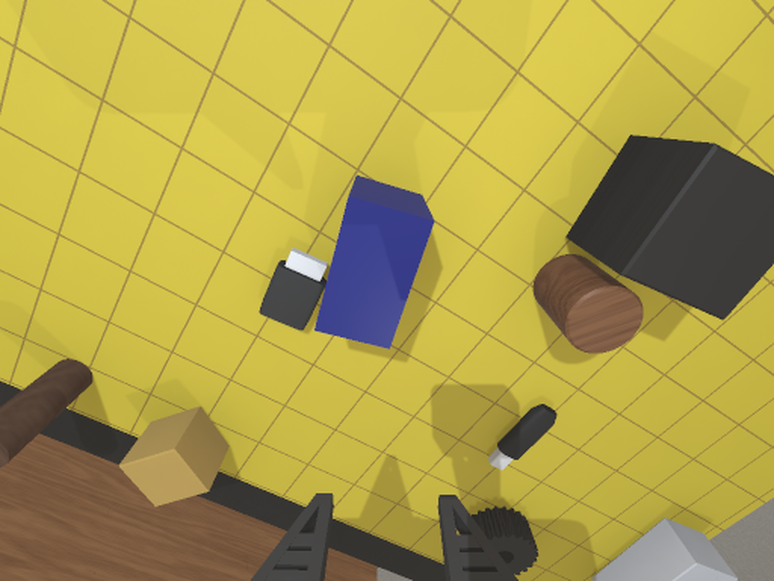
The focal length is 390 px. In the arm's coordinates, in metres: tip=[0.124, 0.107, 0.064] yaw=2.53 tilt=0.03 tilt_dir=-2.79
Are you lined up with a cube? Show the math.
Cube: at (176, 457)
Going straight down, the gripper lands at: (384, 324)
Error right in the picture ≈ -0.104 m
Error up in the picture ≈ -0.059 m
Picture right, in the arm's axes = (cos(yaw), sin(yaw)) = (cos(2.53), sin(2.53)) = (-0.819, 0.574)
Picture up, in the arm's axes = (-sin(yaw), cos(yaw)) = (-0.574, -0.819)
Move = error right × picture right + error up × picture up = -0.104 × (-0.819, 0.574) + (-0.059) × (-0.574, -0.819) = (0.119, -0.011) m
Target = tip + move = (0.124, 0.107) + (0.119, -0.011) = (0.243, 0.096) m
Distance to move = √(0.119² + (-0.011)²) = 0.120 m
Lined up (within 0.02 m)? 0.120 ≥ 0.02, so no
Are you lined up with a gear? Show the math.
Gear: at (510, 536)
Going straight down, the gripper lands at: (384, 324)
Error right in the picture ≈ 0.081 m
Error up in the picture ≈ -0.142 m
Picture right, in the arm's axes = (cos(yaw), sin(yaw)) = (cos(2.53), sin(2.53)) = (-0.819, 0.574)
Picture up, in the arm's axes = (-sin(yaw), cos(yaw)) = (-0.574, -0.819)
Move = error right × picture right + error up × picture up = 0.081 × (-0.819, 0.574) + (-0.142) × (-0.574, -0.819) = (0.015, 0.163) m
Target = tip + move = (0.124, 0.107) + (0.015, 0.163) = (0.139, 0.270) m
Distance to move = √(0.015² + 0.163²) = 0.164 m
Lined up (within 0.02 m)? 0.164 ≥ 0.02, so no
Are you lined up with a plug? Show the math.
Plug: at (295, 289)
Going straight down, the gripper lands at: (384, 324)
Error right in the picture ≈ -0.042 m
Error up in the picture ≈ 0.025 m
Picture right, in the arm's axes = (cos(yaw), sin(yaw)) = (cos(2.53), sin(2.53)) = (-0.819, 0.574)
Picture up, in the arm's axes = (-sin(yaw), cos(yaw)) = (-0.574, -0.819)
Move = error right × picture right + error up × picture up = -0.042 × (-0.819, 0.574) + 0.025 × (-0.574, -0.819) = (0.020, -0.045) m
Target = tip + move = (0.124, 0.107) + (0.020, -0.045) = (0.144, 0.062) m
Distance to move = √(0.020² + (-0.045)²) = 0.049 m
Lined up (within 0.02 m)? 0.049 ≥ 0.02, so no
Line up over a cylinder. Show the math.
Cylinder: at (587, 303)
Going straight down, the gripper lands at: (384, 324)
Error right in the picture ≈ 0.081 m
Error up in the picture ≈ 0.032 m
Picture right, in the arm's axes = (cos(yaw), sin(yaw)) = (cos(2.53), sin(2.53)) = (-0.819, 0.574)
Picture up, in the arm's axes = (-sin(yaw), cos(yaw)) = (-0.574, -0.819)
Move = error right × picture right + error up × picture up = 0.081 × (-0.819, 0.574) + 0.032 × (-0.574, -0.819) = (-0.085, 0.020) m
Target = tip + move = (0.124, 0.107) + (-0.085, 0.020) = (0.039, 0.127) m
Distance to move = √((-0.085)² + 0.020²) = 0.087 m
Already lined up (within 0.02 m)? 0.087 ≥ 0.02, so no
